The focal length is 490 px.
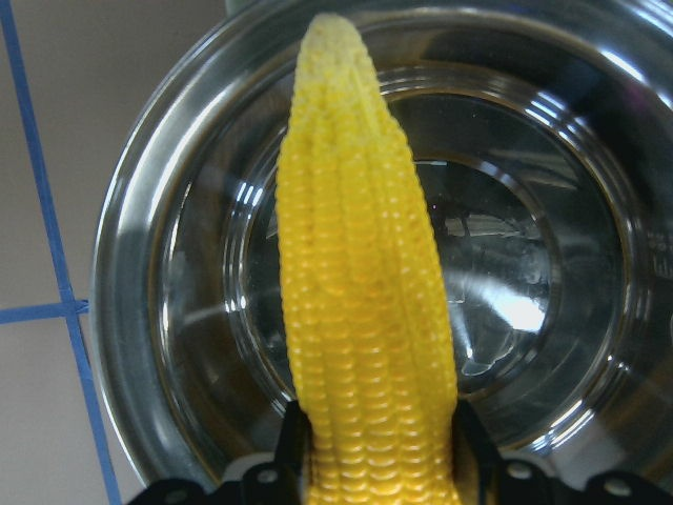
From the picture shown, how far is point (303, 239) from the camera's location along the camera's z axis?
5.58 inches

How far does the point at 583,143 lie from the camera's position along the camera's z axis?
223mm

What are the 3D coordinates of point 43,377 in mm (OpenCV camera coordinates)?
(-211, 89, 343)

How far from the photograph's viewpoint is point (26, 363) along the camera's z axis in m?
0.34

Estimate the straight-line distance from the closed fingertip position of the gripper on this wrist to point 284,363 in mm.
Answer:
101

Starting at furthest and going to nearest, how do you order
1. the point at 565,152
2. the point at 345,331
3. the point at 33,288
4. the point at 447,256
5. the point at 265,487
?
the point at 33,288
the point at 447,256
the point at 565,152
the point at 345,331
the point at 265,487

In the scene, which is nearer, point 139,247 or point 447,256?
point 139,247

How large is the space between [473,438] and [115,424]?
132 mm

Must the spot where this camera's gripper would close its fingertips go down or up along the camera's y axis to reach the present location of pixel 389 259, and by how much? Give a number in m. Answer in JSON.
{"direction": "up", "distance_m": 0.056}

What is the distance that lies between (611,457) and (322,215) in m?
0.18

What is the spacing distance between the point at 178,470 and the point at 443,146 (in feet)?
0.64

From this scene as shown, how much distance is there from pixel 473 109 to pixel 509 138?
0.079 ft

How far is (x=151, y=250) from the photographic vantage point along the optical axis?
0.19 m

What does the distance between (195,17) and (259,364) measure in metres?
0.21

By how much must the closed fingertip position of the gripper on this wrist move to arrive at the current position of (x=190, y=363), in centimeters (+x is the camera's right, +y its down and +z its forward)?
(-7.6, -1.1, 4.7)

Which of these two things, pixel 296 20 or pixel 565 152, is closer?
pixel 296 20

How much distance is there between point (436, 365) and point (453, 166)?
0.481 ft

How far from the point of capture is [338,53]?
0.477 feet

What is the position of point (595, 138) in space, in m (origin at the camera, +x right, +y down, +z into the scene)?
(0.113, -0.051, 0.216)

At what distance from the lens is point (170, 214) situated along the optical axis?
18.6 cm

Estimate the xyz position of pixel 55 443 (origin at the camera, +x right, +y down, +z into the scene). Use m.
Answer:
(-0.206, 0.138, 0.348)

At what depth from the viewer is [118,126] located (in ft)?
1.02

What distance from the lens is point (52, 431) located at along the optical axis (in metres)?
0.35

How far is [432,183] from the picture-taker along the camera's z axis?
26.6cm

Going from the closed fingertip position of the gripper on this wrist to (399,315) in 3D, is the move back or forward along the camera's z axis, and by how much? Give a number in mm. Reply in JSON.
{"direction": "back", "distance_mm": 21}

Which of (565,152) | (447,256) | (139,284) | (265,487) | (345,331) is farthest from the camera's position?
(447,256)

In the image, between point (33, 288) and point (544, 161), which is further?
point (33, 288)
